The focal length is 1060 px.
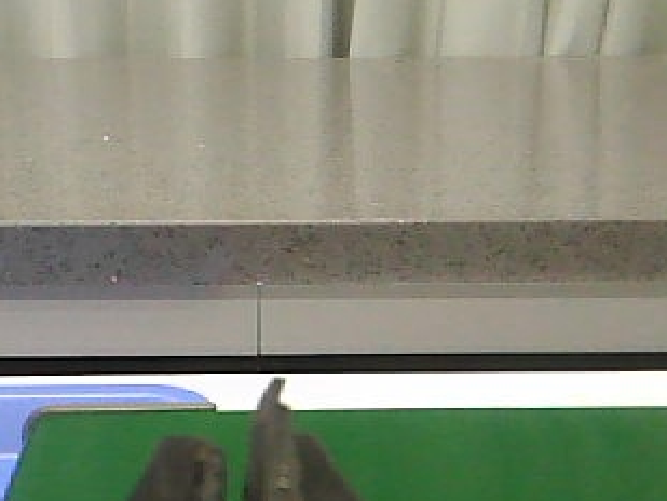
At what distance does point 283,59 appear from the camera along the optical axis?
1.149m

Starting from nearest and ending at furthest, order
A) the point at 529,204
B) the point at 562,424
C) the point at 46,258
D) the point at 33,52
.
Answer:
the point at 562,424, the point at 46,258, the point at 529,204, the point at 33,52

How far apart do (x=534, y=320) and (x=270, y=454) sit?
1.778ft

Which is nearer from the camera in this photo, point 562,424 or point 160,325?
point 562,424

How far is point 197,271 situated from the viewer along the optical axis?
0.609 m

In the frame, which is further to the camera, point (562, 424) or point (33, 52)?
point (33, 52)

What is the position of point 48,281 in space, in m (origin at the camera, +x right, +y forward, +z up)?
(-0.166, 0.605, -0.018)

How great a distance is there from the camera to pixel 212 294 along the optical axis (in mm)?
616

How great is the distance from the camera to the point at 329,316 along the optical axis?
62.7 centimetres

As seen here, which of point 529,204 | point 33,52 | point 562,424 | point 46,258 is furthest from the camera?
point 33,52

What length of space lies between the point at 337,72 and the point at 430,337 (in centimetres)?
50.7

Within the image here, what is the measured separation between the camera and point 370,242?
23.99 inches

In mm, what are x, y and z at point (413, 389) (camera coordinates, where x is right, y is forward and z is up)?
(45, 613, -80)

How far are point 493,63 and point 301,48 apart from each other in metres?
0.203

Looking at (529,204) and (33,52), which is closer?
(529,204)

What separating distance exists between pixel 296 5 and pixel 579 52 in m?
0.306

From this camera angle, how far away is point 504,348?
641 millimetres

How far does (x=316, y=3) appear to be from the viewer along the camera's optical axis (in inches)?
44.56

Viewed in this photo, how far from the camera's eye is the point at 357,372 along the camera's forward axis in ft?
2.111

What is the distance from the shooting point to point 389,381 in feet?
2.038

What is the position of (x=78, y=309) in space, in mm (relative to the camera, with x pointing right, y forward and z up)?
(-150, 613, -35)

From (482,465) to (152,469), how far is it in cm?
31.5

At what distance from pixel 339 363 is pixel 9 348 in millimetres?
198
